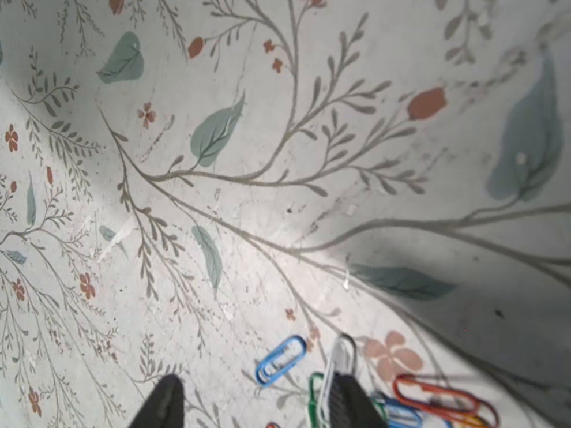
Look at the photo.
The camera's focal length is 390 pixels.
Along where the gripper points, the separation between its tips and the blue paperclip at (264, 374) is 0.035 metres.
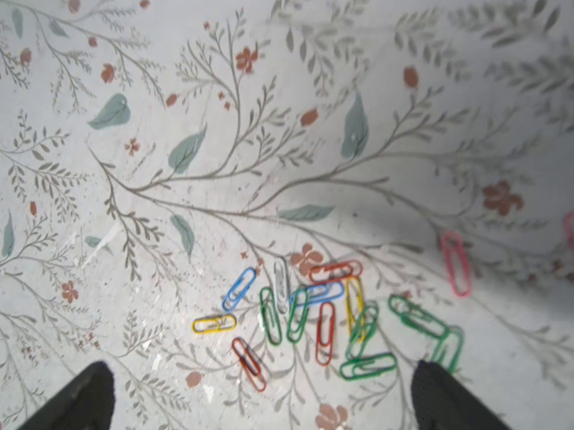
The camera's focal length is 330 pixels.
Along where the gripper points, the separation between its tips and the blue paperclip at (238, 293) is 0.078 metres.
